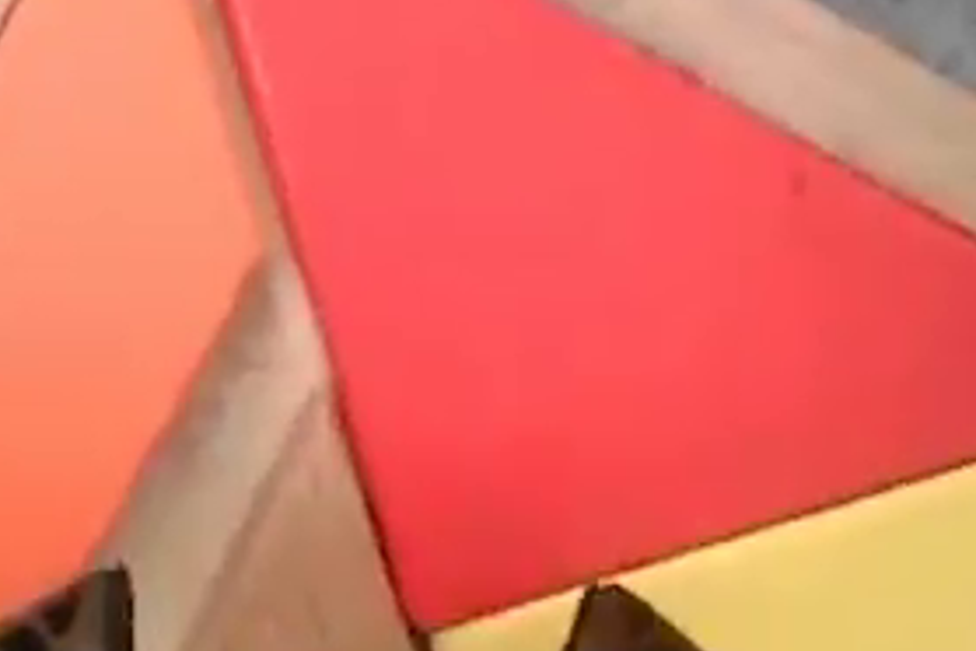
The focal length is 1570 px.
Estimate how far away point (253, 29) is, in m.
0.119
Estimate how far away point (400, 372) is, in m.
0.124
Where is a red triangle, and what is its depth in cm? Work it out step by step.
Location: (634, 330)
Edges: (398, 586), (688, 74)
Apparent size = sqrt((688 - 398)**2 + (586 - 74)**2) = 588 px
True size ~ 4.6 cm
Distance = focal length * true size / apparent size = 1570 * 4.6 / 588 = 12.3 cm
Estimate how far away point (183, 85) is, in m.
0.120
